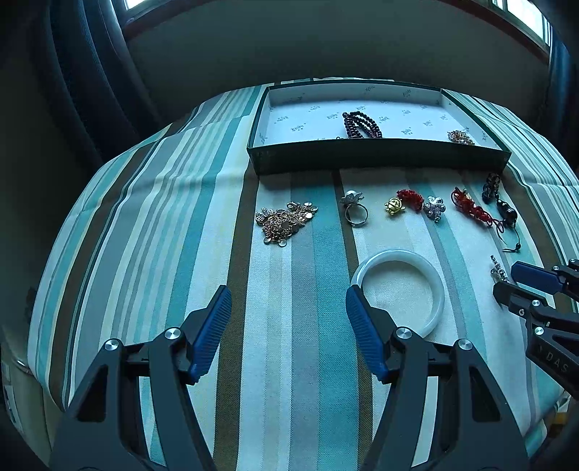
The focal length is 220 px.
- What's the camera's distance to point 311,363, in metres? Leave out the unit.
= 0.121
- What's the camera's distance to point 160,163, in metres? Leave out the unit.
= 0.292
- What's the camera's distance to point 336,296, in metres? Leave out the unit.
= 0.145
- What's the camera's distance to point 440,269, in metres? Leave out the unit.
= 0.141
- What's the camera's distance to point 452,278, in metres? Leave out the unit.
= 0.135
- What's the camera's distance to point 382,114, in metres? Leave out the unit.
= 0.284
